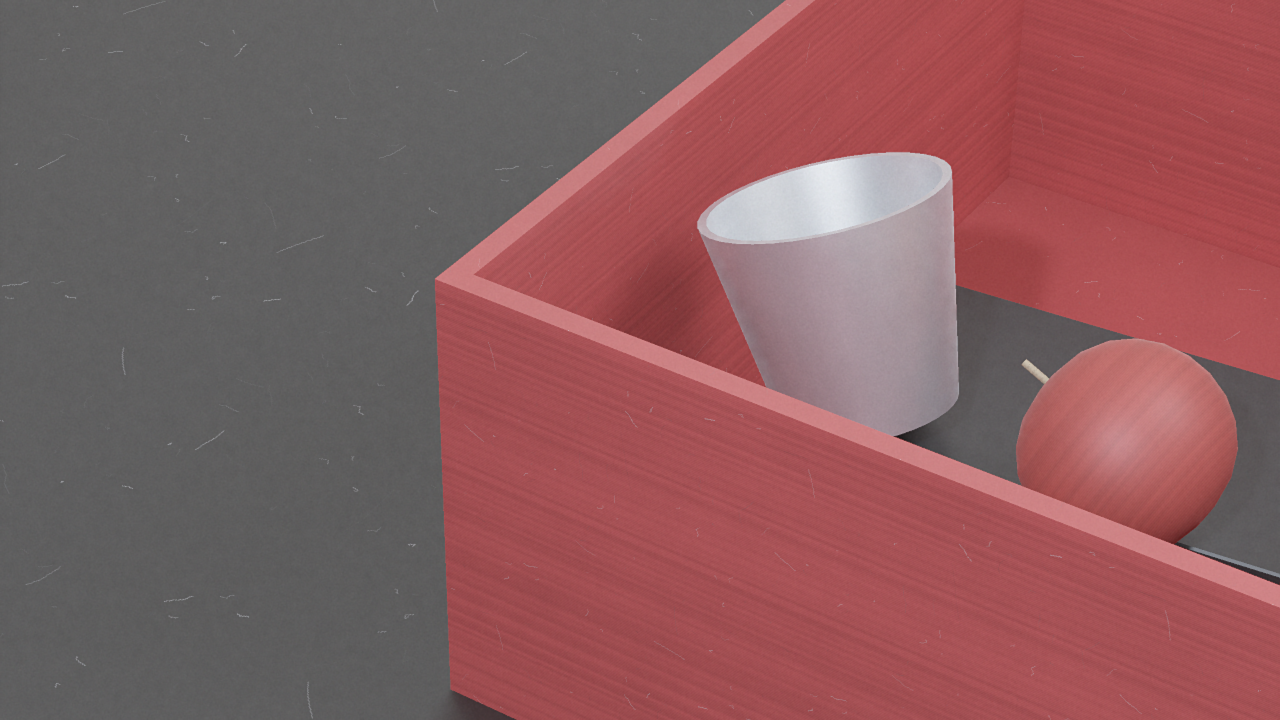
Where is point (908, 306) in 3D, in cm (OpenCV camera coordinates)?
(8.6, -1.7, 101.1)

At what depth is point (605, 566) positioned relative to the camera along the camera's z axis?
996 mm

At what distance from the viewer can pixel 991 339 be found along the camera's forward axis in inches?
43.87

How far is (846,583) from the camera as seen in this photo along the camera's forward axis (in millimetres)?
939

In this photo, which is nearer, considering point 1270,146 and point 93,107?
point 1270,146

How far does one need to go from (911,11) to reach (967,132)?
100mm

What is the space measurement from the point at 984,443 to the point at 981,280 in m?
0.220

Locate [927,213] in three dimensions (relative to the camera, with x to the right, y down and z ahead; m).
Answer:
(0.092, -0.047, 1.005)

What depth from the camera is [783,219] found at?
1070 mm

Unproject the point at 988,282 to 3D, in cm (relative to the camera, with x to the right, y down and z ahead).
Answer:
(14.1, -3.1, 126.9)

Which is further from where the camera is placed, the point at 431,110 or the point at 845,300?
the point at 431,110

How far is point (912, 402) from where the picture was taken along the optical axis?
1025mm

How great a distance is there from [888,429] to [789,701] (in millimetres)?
102

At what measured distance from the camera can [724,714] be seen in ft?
3.280

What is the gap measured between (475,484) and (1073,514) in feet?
0.716

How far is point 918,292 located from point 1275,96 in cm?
29.1

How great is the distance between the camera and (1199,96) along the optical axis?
1.260 m

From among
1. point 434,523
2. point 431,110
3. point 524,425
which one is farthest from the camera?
point 431,110

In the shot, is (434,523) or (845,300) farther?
(434,523)

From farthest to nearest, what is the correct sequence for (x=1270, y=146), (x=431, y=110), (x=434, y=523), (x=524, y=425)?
(x=431, y=110)
(x=1270, y=146)
(x=434, y=523)
(x=524, y=425)

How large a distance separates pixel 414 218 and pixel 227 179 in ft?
0.283

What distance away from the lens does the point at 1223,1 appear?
123.1 cm

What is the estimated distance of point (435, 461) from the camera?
1176mm
